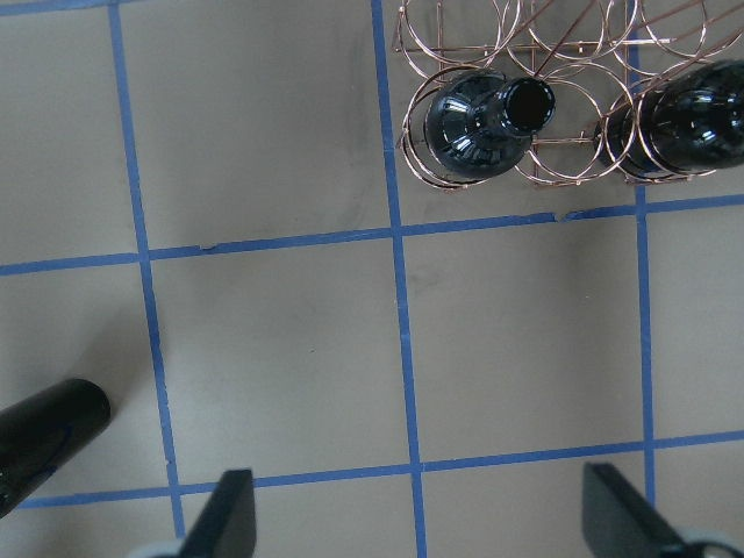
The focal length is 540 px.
### How far is the bottle at (484, 116) laterally from where the fingertips are?
2.0 inches to the right

### What's the range from the camera to the bottle at (484, 116)?
12.1 inches

### Up or down, in the image from the gripper's camera, to point the fingers at the bottle at (484, 116)?
up

